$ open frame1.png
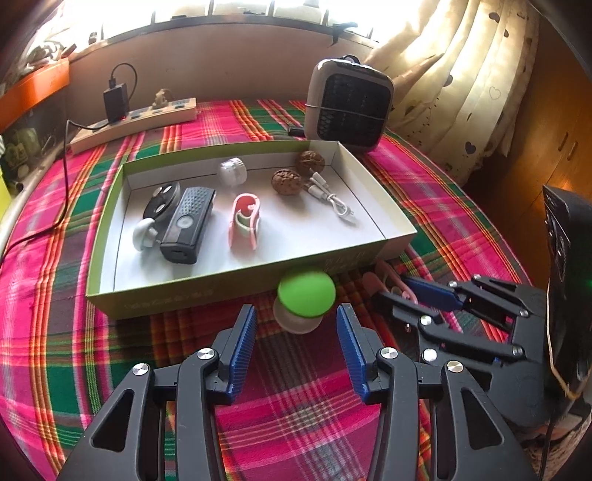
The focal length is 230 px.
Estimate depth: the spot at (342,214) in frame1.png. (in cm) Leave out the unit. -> 20.4
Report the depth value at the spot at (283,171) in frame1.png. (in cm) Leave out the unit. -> 20.1
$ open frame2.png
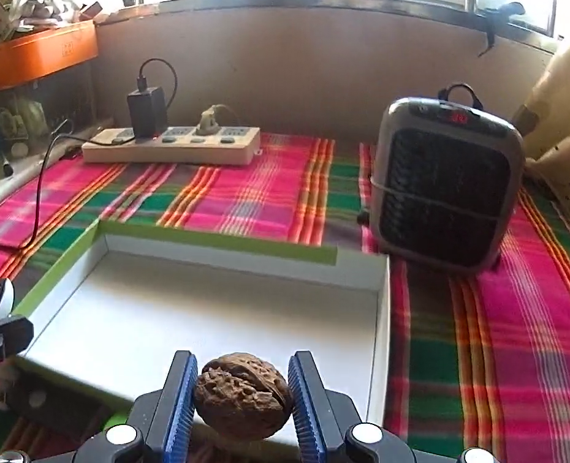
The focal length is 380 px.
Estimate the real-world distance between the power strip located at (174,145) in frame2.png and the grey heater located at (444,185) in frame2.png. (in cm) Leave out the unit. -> 33.4
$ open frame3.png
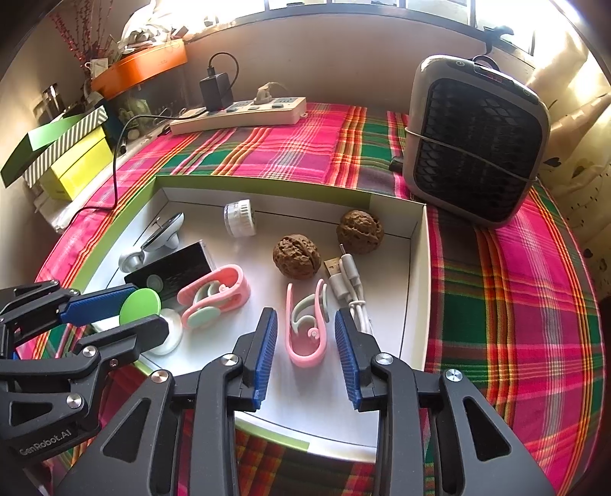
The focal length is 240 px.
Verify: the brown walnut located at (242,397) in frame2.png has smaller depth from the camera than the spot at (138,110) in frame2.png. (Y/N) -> Y
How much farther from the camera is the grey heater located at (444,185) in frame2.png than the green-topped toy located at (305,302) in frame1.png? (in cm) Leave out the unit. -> 13.9
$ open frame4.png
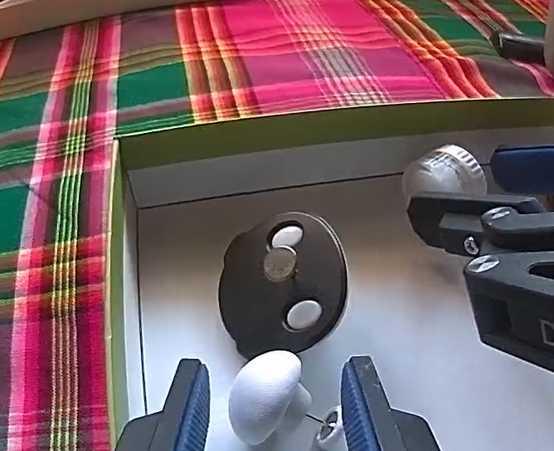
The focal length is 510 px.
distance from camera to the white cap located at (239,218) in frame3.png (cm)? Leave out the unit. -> 15.4
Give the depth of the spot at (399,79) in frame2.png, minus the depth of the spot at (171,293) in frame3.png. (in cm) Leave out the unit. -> 38.0
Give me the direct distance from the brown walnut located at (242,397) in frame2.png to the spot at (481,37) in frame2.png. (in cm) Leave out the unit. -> 56.7
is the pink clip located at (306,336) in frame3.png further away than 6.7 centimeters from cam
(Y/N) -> Y
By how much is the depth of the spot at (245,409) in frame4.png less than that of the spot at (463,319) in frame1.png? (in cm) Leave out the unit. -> 4.6
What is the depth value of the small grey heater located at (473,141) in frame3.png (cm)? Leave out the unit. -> 11.9
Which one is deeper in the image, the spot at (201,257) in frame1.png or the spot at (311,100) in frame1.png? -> spot at (311,100) in frame1.png
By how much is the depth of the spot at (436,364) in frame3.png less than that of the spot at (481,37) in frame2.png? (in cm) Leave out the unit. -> 33.3
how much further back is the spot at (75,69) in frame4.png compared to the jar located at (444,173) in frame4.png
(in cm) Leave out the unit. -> 9.8
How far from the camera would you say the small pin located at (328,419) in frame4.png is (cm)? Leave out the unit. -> 13.0
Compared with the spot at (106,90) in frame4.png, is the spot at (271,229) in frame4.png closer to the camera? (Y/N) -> Y
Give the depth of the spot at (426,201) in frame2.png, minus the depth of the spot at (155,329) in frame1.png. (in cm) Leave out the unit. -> 14.8
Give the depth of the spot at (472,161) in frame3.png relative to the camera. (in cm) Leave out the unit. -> 12.9
